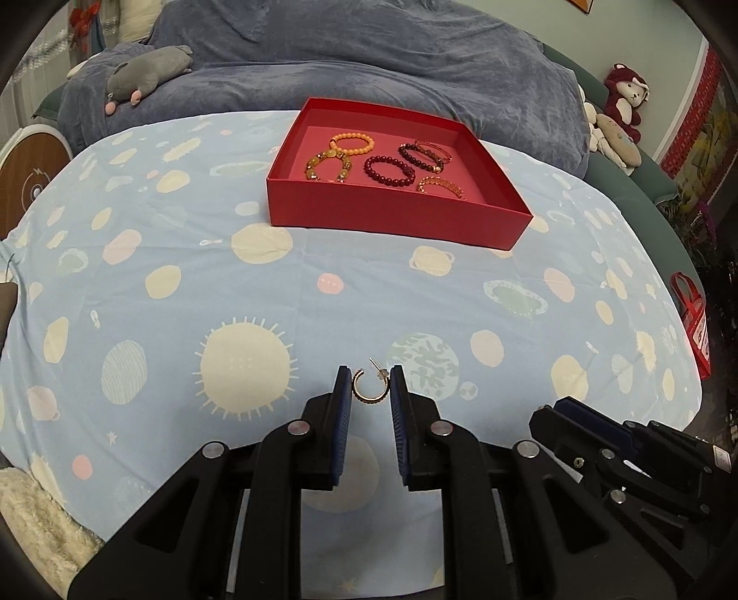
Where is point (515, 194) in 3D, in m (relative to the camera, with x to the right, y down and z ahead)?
(0.153, -0.111, 0.256)

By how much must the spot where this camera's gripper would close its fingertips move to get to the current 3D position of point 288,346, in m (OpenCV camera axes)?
(-0.052, -0.005, 0.046)

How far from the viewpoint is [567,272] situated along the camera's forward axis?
27.7 centimetres

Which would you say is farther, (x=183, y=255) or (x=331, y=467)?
(x=183, y=255)

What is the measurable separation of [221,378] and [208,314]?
0.049 meters

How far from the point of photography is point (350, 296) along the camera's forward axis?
0.206m

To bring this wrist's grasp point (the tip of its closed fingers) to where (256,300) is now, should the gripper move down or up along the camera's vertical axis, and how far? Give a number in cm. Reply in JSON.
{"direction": "up", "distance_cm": 3.5}

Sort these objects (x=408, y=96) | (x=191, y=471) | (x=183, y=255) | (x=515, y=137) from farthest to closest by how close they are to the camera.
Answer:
1. (x=515, y=137)
2. (x=408, y=96)
3. (x=183, y=255)
4. (x=191, y=471)

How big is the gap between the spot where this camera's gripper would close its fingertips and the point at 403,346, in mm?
65

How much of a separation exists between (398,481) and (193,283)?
19.8 centimetres

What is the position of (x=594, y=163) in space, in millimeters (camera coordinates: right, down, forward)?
(1073, -651, 913)

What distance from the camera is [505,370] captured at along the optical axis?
0.631ft

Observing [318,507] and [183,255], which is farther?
[183,255]

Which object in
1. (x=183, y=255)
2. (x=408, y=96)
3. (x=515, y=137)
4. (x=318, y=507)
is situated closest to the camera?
(x=318, y=507)

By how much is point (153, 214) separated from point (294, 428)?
0.274 metres

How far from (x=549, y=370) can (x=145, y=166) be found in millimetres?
523

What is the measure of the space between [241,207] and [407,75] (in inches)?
43.80

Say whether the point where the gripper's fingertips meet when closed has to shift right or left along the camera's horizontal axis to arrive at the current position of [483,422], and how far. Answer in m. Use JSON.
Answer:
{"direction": "right", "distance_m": 0.076}

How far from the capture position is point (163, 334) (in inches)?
6.35

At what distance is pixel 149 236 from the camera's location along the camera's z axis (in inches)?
8.06

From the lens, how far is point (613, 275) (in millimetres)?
304

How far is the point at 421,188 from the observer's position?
297 mm

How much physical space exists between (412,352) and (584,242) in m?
0.347

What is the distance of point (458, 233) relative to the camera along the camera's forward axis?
9.85 inches

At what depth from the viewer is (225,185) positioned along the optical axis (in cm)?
25.9

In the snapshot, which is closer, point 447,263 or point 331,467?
point 331,467

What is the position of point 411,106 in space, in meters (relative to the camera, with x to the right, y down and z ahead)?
(0.134, -0.614, 0.744)
